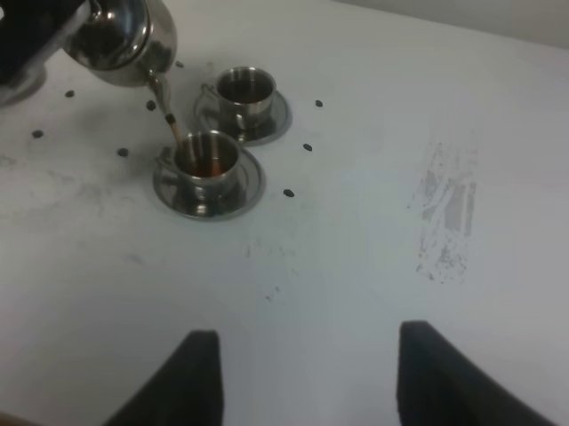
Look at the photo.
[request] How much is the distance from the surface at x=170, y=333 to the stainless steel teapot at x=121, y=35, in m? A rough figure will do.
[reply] Approximately 0.21 m.
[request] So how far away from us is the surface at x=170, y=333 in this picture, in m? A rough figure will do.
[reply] Its depth is about 0.38 m.
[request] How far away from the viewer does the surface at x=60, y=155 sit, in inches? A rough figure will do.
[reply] Somewhere near 19 in.
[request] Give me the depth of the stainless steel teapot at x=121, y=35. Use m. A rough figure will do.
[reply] I'd estimate 0.35 m.
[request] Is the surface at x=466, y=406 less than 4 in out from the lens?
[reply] Yes.
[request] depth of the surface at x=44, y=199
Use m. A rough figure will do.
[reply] Close to 0.45 m.
